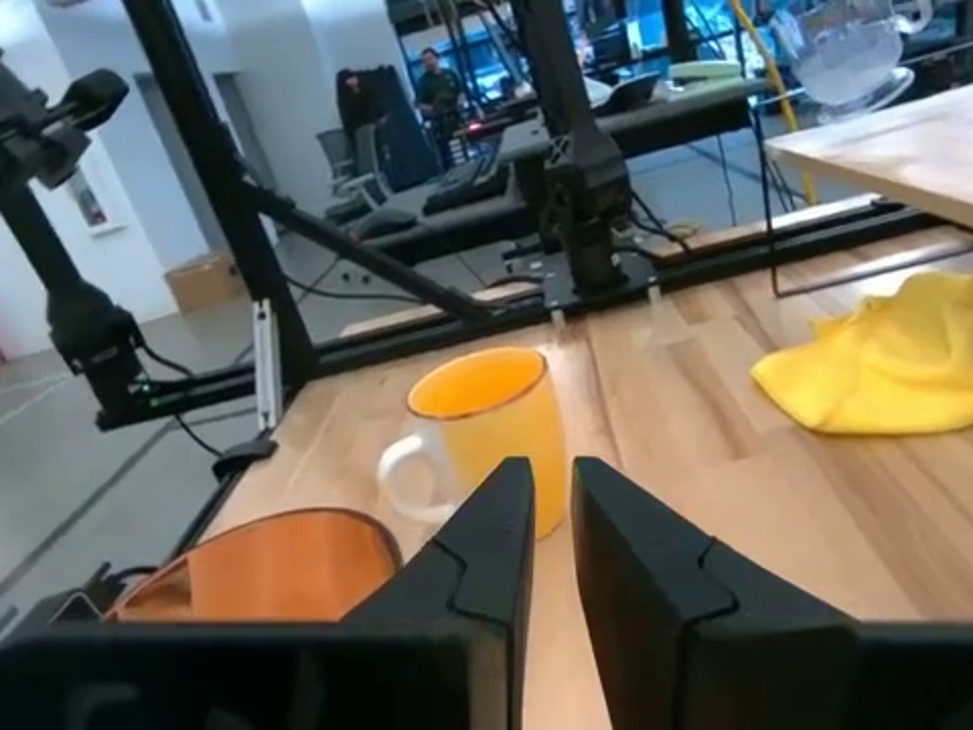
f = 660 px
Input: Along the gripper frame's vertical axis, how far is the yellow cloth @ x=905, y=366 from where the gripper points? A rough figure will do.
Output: 96 mm down
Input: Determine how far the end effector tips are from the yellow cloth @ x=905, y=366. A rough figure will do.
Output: 419 mm
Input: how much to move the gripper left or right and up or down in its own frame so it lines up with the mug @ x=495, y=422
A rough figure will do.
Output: 12 mm to the left, then 97 mm down
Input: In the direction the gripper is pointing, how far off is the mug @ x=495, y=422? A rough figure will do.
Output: 227 mm
